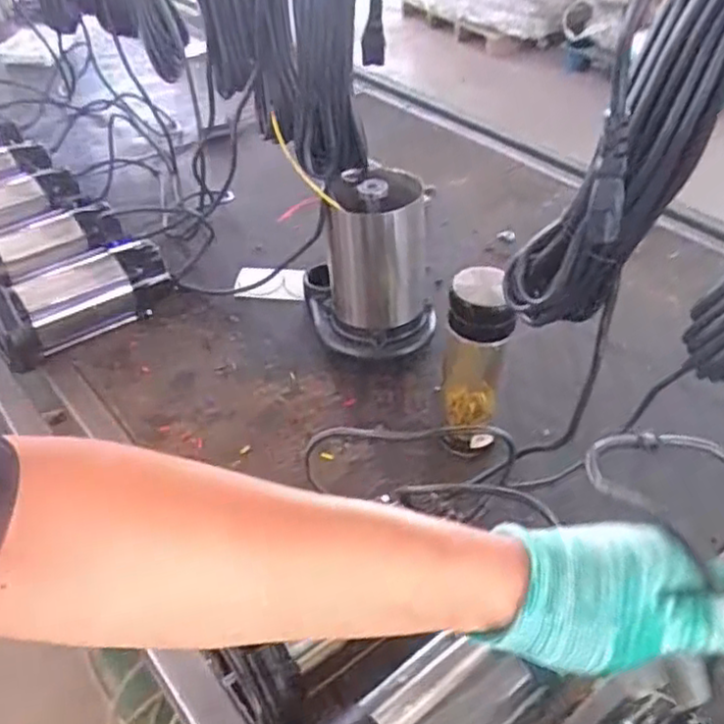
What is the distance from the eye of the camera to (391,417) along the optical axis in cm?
79.7

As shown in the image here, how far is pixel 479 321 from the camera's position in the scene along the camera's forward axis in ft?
2.156

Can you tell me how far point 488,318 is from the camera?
2.151ft

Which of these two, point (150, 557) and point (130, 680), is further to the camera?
point (130, 680)

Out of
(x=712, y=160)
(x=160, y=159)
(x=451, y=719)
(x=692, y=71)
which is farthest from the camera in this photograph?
(x=160, y=159)

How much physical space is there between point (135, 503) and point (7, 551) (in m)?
0.058

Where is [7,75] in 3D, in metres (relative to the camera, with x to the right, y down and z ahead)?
(-0.767, -0.620, 1.505)

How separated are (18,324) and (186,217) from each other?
29.4cm

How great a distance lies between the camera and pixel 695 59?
1.246 feet

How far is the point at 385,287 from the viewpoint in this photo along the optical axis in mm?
843

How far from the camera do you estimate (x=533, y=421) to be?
2.664ft

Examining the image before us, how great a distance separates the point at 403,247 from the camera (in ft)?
2.632

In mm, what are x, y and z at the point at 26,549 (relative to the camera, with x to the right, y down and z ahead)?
(-150, 84, 312)

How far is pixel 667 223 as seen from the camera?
111.9cm

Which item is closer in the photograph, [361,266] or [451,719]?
[451,719]

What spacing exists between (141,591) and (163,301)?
69.2cm

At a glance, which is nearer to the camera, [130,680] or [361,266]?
[361,266]

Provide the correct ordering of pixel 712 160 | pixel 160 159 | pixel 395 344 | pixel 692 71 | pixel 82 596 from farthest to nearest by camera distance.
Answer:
pixel 160 159 → pixel 712 160 → pixel 395 344 → pixel 692 71 → pixel 82 596

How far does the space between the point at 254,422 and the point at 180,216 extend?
393mm

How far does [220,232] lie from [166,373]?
0.927 feet

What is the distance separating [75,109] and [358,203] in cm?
94.7

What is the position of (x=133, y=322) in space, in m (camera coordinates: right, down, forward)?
(-0.311, -0.054, 0.950)

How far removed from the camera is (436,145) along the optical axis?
4.876 feet
